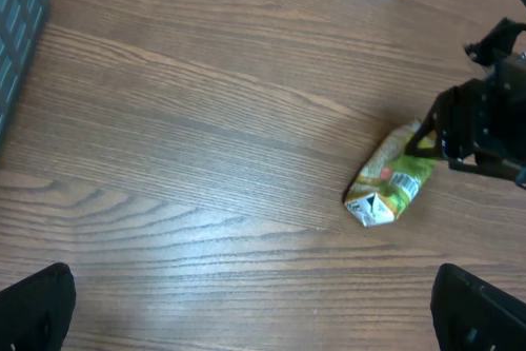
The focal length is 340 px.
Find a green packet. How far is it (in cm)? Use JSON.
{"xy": [395, 173], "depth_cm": 37.1}
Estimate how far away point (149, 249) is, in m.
0.316
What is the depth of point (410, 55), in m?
0.484
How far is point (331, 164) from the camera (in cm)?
39.6
